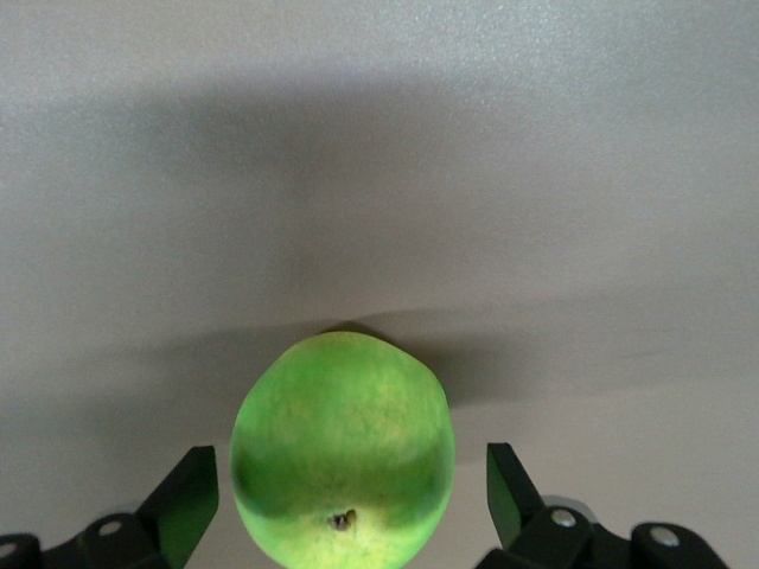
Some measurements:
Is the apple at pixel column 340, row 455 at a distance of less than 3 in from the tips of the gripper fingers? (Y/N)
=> Y
